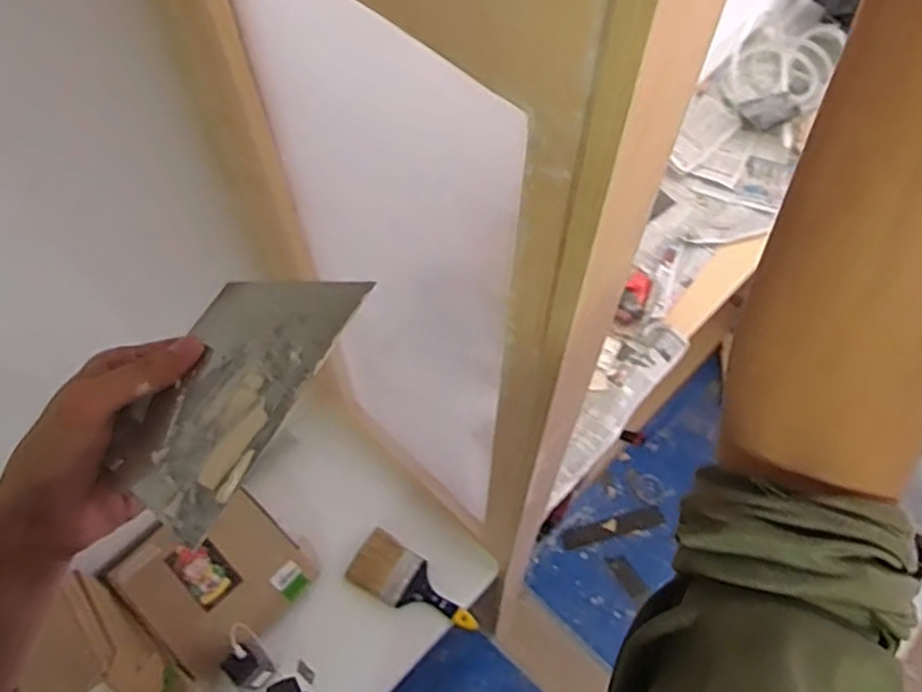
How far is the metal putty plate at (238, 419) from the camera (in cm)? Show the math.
Opposite edges: (368, 281), (185, 546)
Physical size parallel to the image plane ≈ 15.5 cm
Size in pixels = √((368 - 185)² + (546 - 281)²) = 322 px
Focal length ≈ 730 px
Depth = focal length · physical size / size in pixels = 730 · 15.5 / 322 = 35.1 cm
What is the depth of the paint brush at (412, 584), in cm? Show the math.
Opposite edges: (360, 547), (476, 630)
Physical size parallel to the image plane ≈ 26.6 cm
Size in pixels = √((476 - 360)² + (630 - 547)²) = 143 px
Depth = focal length · physical size / size in pixels = 730 · 26.6 / 143 = 135.8 cm
